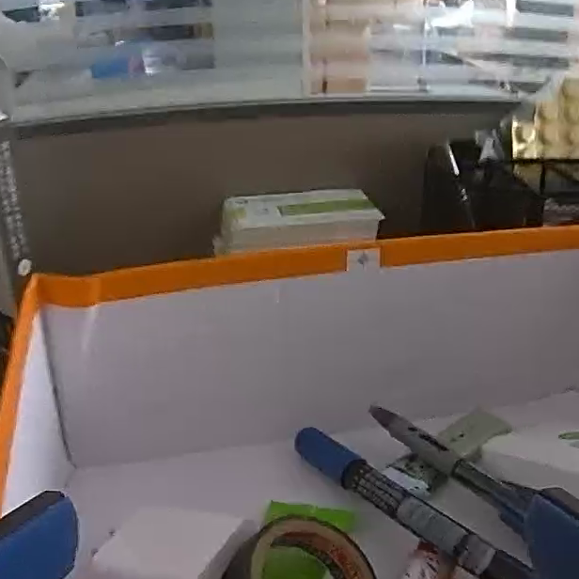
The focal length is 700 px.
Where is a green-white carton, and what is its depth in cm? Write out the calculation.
Position in the image: (304, 217)
Edges: (219, 226), (381, 211)
Size in pixels = sqrt((381 - 219)^2 + (226 - 211)^2) = 163 px
Actual size ≈ 10.1 cm
Depth = focal length * actual size / size in pixels = 700 * 10.1 / 163 = 43.4 cm
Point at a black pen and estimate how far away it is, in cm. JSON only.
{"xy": [439, 455], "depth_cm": 30.4}
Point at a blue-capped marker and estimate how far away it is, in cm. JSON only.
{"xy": [398, 506], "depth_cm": 28.0}
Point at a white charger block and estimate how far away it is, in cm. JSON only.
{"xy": [172, 562], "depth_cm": 23.1}
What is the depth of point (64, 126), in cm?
40.5
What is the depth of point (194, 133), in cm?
42.8
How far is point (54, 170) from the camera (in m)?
0.417
